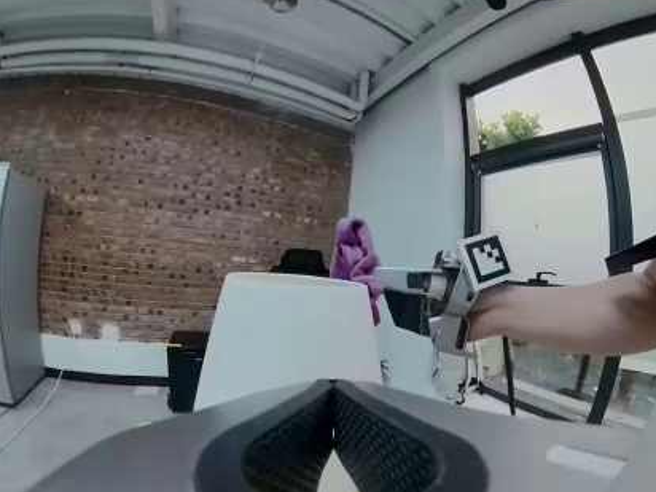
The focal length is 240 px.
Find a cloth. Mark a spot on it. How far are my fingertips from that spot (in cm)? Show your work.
Where the fingertips would meet: at (344, 371), depth ≈ 11.0 cm
Cloth: at (354, 255), depth ≈ 28.4 cm
Ahead = object depth - fingertip depth = 28.4 - 11.0 = 17.4 cm
Right of the fingertips ≈ 2.3 cm
Down from the fingertips ≈ -6.0 cm
Total distance = sqrt(ahead^2 + right^2 + down^2) = sqrt(17.4^2 + 2.3^2 + (-6.0)^2) = 18.5 cm
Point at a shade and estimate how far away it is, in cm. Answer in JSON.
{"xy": [290, 341], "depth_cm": 17.9}
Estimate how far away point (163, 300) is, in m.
1.64
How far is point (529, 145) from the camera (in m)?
1.07
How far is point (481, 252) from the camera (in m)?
0.26
